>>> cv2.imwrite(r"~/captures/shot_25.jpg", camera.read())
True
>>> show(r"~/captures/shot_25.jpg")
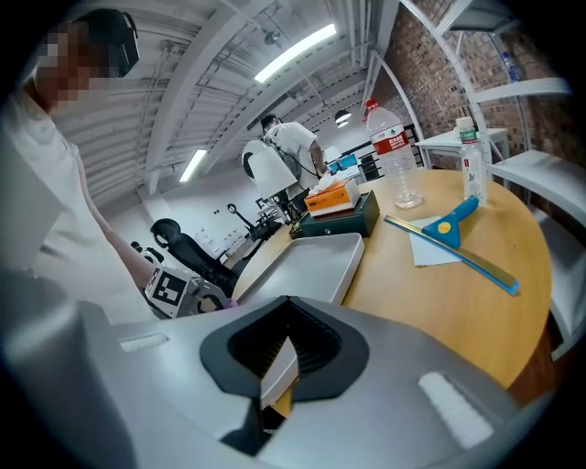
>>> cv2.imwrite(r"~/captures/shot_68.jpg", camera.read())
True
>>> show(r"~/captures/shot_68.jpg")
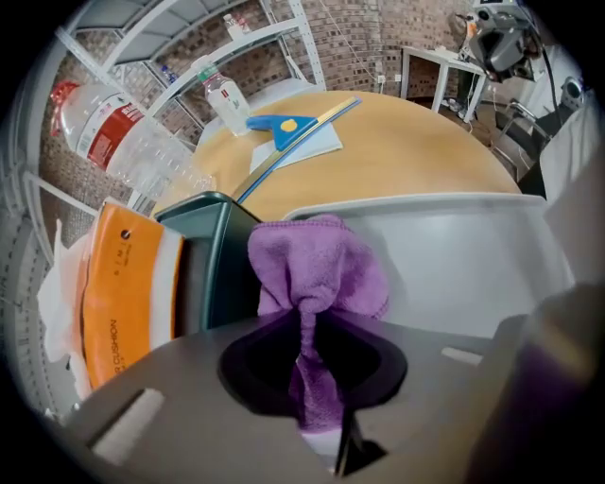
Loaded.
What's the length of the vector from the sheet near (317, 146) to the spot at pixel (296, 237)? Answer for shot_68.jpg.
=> 16.9 cm
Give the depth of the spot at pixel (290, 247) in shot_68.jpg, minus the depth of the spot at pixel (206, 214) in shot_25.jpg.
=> -305.5 cm
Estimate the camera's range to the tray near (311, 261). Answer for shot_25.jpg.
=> 32.6 cm
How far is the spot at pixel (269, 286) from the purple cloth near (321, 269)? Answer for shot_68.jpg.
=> 4.0 cm
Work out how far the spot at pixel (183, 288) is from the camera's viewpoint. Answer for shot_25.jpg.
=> 21.0 cm
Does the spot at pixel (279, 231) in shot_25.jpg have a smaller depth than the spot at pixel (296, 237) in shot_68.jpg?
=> no
